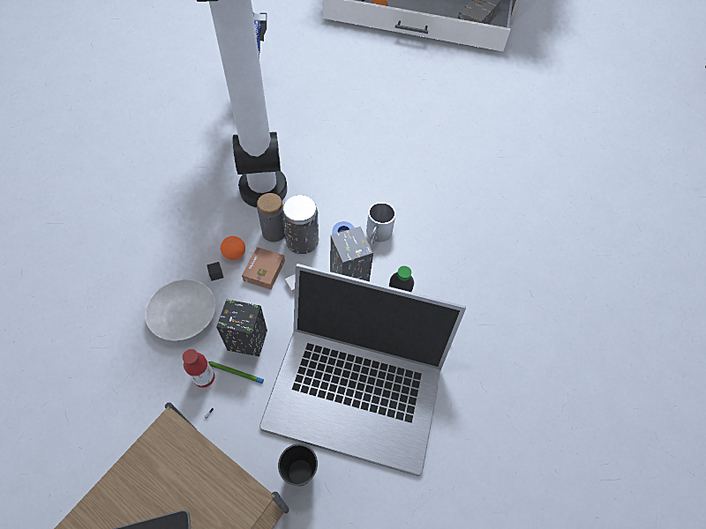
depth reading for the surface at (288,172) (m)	1.39
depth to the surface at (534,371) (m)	1.11
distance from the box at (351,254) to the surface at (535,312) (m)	0.50
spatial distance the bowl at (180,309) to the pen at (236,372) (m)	0.21
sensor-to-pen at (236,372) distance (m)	1.07
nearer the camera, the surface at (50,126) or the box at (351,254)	box at (351,254)
